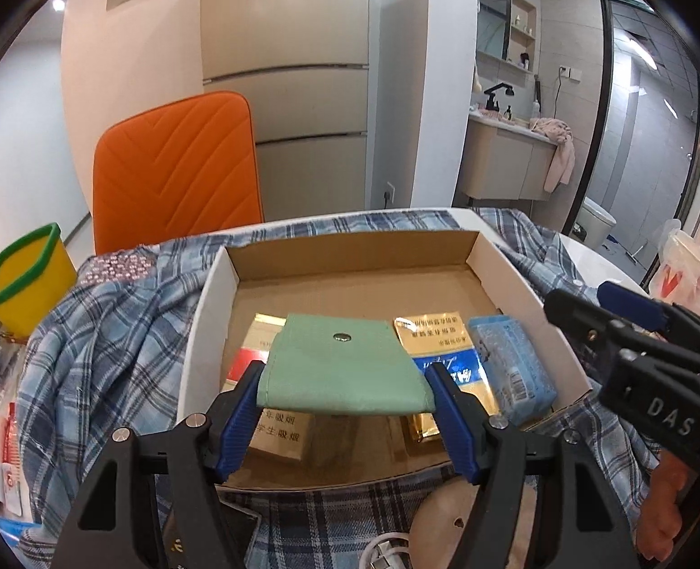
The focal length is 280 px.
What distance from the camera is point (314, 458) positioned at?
133 millimetres

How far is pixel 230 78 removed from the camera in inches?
23.44

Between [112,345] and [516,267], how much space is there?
0.37 metres

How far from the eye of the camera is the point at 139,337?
0.17m

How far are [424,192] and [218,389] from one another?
1185 mm

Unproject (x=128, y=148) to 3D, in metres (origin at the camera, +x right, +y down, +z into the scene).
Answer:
(-0.368, -0.232, 0.310)

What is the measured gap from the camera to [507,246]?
0.32m

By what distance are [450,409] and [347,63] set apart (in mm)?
935

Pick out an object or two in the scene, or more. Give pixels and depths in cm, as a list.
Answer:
- open cardboard box [355,263]: 24.7 cm
- green snap pouch [341,367]: 11.4 cm

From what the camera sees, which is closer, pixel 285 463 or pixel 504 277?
pixel 285 463

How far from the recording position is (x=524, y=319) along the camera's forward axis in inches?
7.45

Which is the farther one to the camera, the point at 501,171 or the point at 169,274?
the point at 501,171

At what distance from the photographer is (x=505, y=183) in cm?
123.7

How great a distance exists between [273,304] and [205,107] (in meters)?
0.33

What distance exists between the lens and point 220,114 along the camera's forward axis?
31.2 centimetres

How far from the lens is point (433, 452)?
0.14 meters

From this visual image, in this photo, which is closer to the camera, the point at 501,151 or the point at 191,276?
the point at 191,276

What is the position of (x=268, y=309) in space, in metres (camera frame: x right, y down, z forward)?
(-0.065, 0.020, 0.215)
